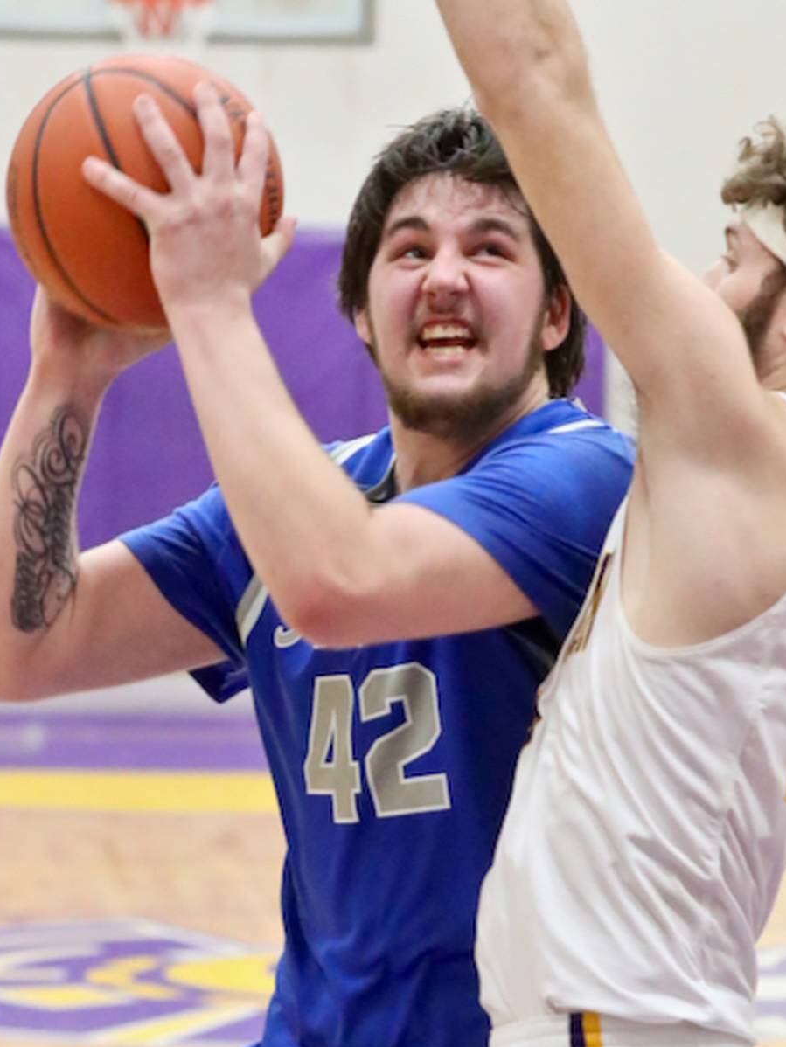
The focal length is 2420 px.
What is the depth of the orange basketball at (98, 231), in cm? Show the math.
Edges: (110, 58), (111, 329)
Physical span ≈ 29.0 cm
Span in pixels = √((111 − 110)² + (329 − 58)²) = 271 px
Distance = focal length × physical span ÷ span in pixels = 2420 × 29.0 ÷ 271 = 259.0 cm
